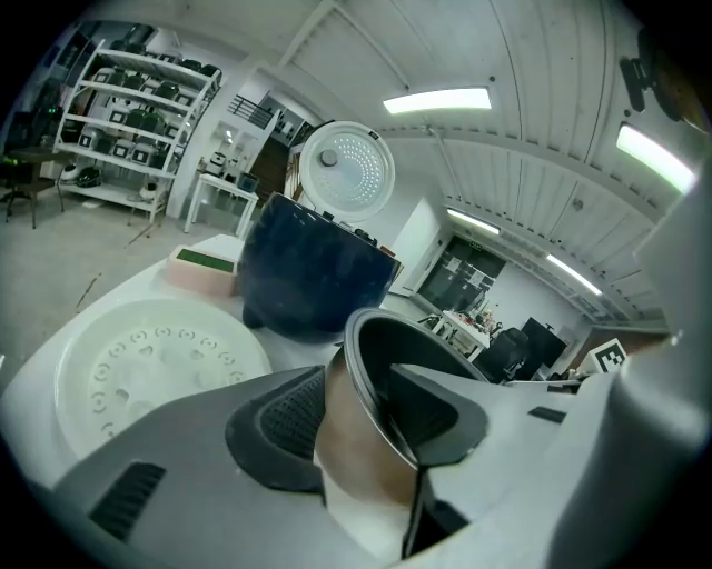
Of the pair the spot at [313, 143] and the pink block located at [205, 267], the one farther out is the spot at [313, 143].
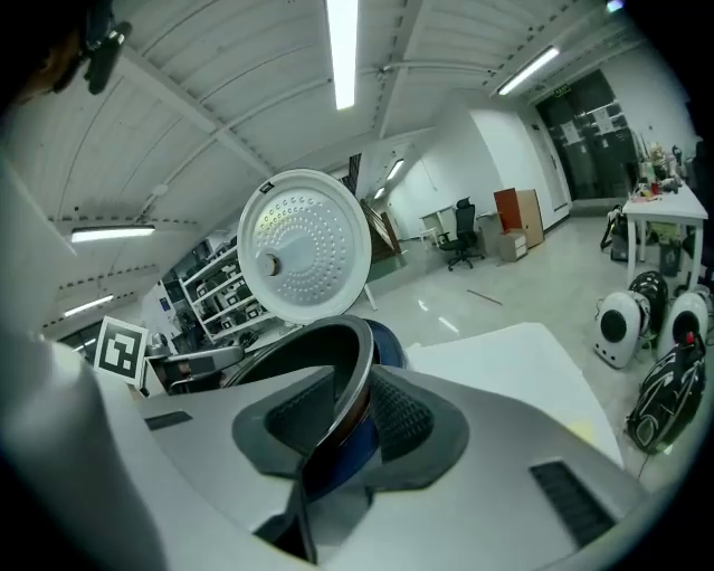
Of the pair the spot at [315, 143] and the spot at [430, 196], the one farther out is the spot at [430, 196].
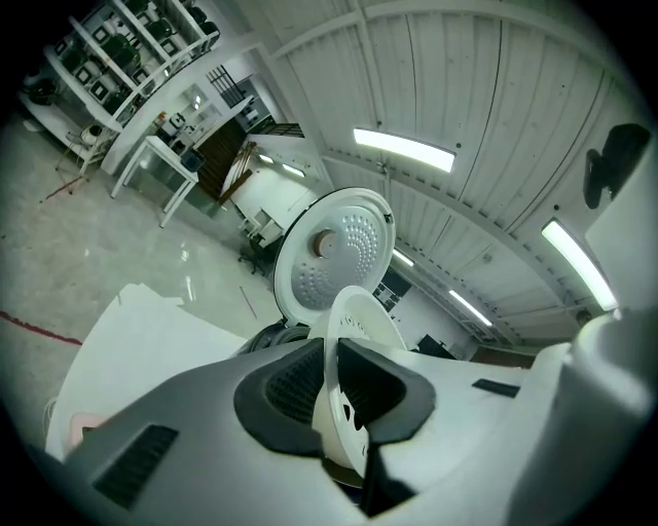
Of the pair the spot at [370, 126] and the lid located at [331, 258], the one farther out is the spot at [370, 126].
